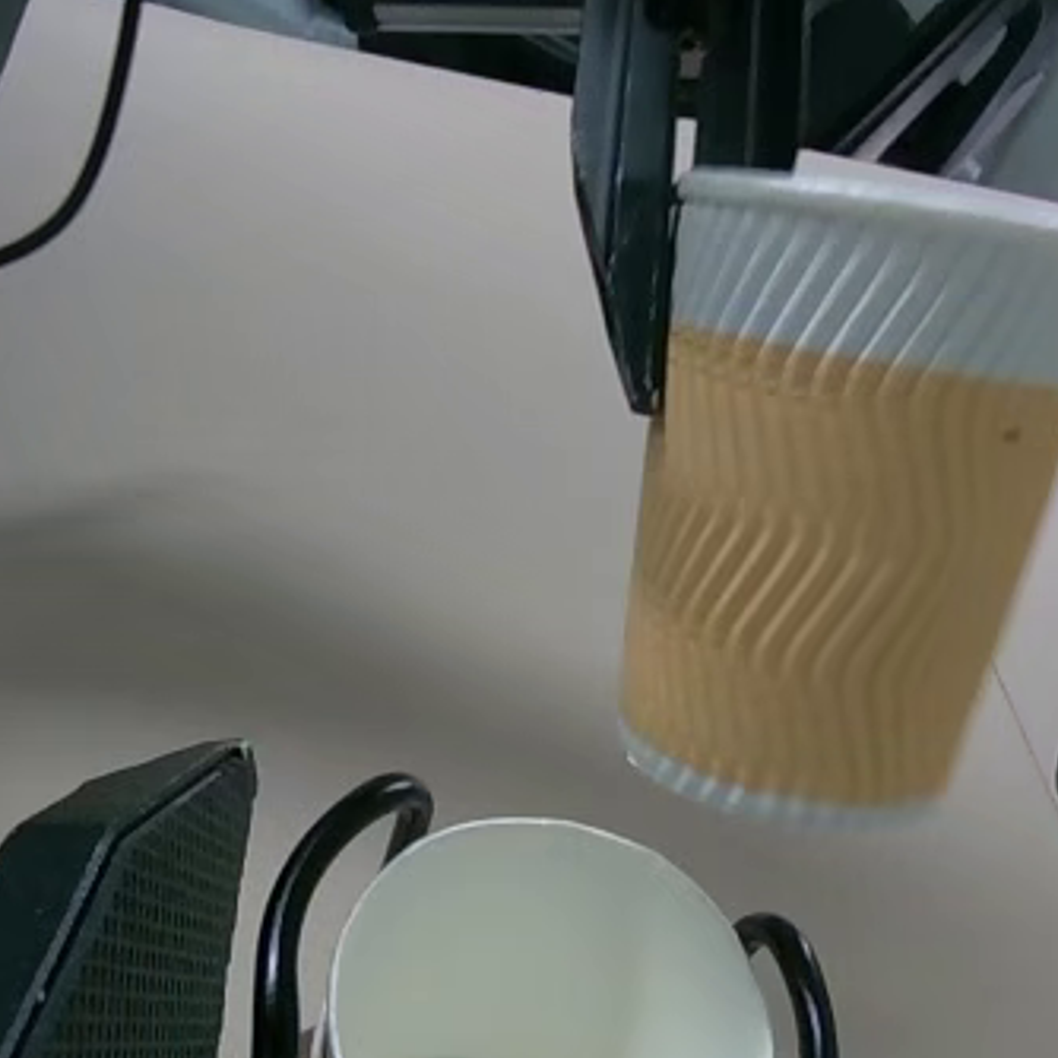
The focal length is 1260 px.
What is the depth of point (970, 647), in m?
0.175
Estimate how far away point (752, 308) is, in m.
0.158
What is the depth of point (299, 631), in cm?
38.1
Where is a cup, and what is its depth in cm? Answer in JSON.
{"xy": [882, 346], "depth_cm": 15.3}
